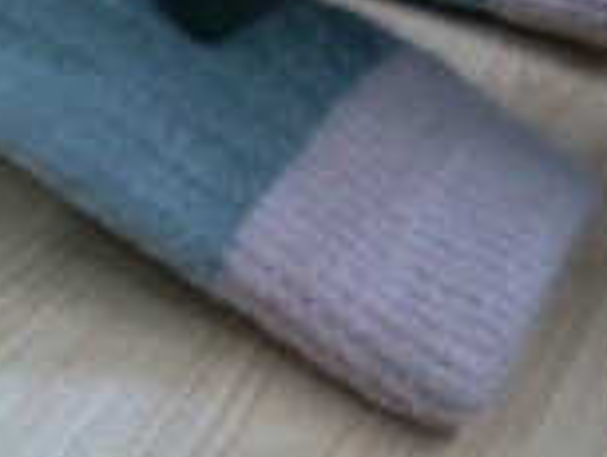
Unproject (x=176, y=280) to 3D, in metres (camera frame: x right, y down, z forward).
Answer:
(-0.027, 0.011, 0.180)

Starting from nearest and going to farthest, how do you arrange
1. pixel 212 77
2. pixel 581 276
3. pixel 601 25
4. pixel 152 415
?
pixel 152 415 < pixel 212 77 < pixel 581 276 < pixel 601 25

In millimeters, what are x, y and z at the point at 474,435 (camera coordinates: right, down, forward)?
(30, 37, 163)

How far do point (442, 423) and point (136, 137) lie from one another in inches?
3.03

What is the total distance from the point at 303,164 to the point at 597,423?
2.83 inches

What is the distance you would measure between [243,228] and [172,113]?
2.8 cm

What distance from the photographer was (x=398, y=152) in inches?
7.00

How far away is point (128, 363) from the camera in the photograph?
16.1 cm

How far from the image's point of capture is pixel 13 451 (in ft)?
0.463

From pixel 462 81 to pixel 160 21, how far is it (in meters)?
0.067

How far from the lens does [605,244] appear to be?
21.3 centimetres

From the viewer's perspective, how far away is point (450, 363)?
15.8 cm

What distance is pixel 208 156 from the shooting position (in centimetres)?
16.7

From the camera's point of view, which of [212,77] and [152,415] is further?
[212,77]

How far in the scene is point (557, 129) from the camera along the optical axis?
0.248 m

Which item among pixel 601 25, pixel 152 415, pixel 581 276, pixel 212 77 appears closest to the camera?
pixel 152 415

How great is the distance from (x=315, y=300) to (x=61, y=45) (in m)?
0.071

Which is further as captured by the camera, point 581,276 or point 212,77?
point 581,276

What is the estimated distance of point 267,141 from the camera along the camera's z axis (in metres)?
0.171

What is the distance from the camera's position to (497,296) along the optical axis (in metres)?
0.168

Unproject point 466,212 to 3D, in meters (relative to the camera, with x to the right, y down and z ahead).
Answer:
(0.030, -0.003, 0.176)

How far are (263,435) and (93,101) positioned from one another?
7.1cm
